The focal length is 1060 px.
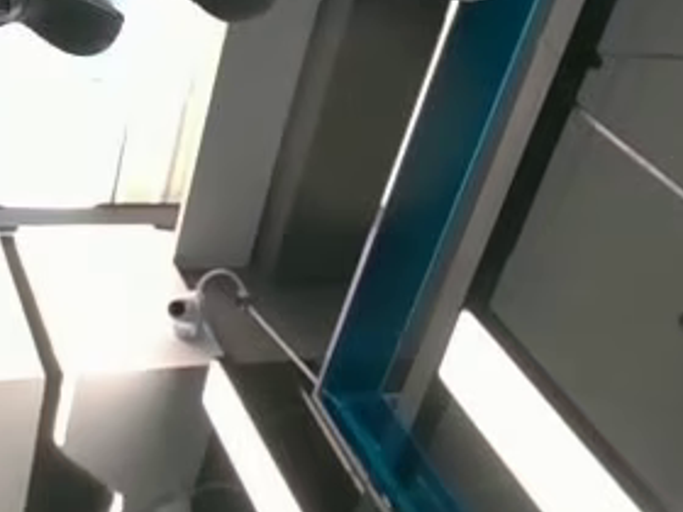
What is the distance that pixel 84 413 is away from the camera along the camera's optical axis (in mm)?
3134

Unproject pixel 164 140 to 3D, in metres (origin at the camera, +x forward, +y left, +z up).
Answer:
(4.046, 0.692, 0.449)

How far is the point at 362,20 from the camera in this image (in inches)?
122.81

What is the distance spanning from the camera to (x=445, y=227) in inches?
86.80

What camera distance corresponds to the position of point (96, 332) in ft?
10.622

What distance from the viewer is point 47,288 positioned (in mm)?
3399

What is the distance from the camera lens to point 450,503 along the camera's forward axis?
7.621ft

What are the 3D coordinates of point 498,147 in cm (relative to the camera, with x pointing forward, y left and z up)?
(209.5, -29.7, 21.1)

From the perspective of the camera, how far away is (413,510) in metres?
2.278

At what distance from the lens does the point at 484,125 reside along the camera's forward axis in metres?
2.072

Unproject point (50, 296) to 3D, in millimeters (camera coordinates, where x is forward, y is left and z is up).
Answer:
(3363, 951, -131)

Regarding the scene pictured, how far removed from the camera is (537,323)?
9.548 ft
